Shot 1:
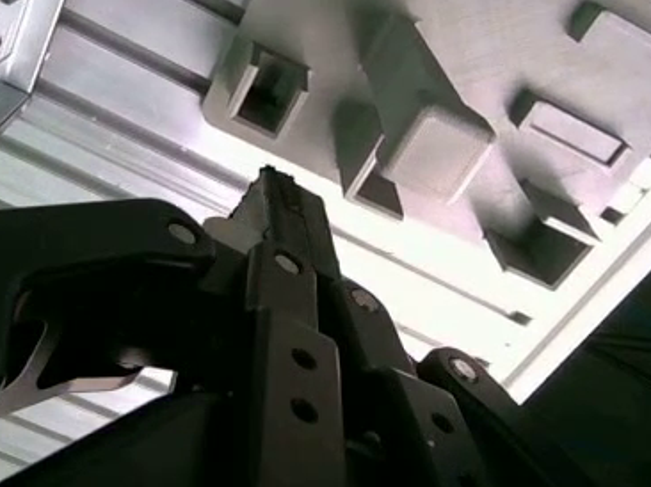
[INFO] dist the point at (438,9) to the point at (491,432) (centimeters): 26.9
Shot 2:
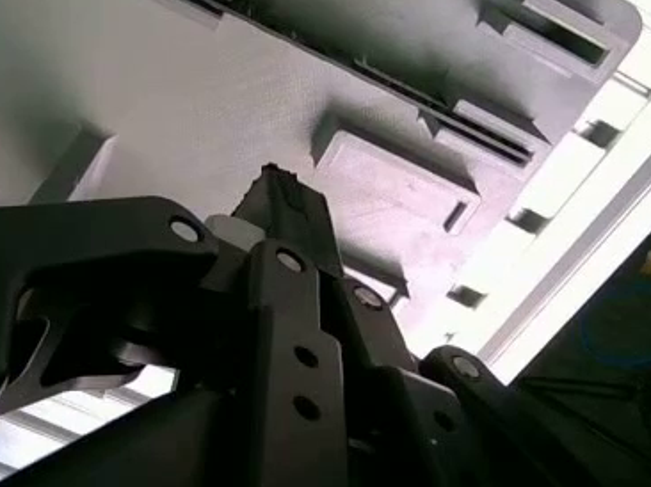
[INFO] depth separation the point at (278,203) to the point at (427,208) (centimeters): 10.6
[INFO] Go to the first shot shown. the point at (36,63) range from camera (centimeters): 34.0
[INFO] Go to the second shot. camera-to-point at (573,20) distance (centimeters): 21.3
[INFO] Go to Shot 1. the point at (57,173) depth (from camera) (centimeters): 38.0
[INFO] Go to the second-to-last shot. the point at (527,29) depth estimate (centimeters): 35.0
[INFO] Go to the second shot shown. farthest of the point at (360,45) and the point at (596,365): point at (596,365)
